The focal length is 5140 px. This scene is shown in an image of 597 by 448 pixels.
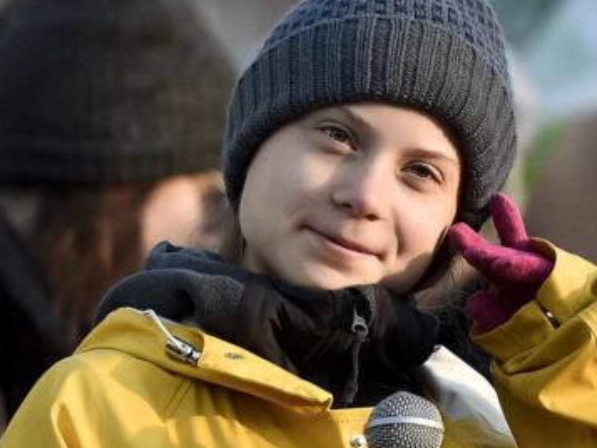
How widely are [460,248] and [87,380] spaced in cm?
56

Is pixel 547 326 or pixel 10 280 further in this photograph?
pixel 10 280

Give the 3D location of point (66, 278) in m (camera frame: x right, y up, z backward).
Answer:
(-0.44, -0.10, -9.71)

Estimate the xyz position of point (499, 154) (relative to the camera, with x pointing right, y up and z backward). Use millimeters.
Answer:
(265, 92, -6795)

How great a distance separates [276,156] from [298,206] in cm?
19

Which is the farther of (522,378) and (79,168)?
(79,168)

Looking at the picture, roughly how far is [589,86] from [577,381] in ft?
26.1

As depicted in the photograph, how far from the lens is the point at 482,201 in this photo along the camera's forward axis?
22.1ft

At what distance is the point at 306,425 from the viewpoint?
6172 millimetres

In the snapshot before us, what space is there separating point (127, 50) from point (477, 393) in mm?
3709

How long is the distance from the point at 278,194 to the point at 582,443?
0.56 metres

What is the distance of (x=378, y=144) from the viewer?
6429 millimetres

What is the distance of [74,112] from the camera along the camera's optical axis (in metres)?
10.1

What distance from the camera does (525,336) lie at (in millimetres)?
6252

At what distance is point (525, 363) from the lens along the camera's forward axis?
6201 mm

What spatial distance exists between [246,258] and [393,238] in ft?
1.02

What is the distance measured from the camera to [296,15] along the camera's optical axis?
690cm

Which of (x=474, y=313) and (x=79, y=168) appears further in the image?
(x=79, y=168)

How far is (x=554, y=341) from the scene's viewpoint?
6.16 metres

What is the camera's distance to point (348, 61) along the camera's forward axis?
658 cm

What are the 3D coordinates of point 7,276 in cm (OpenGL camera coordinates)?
(-54, -10, -950)
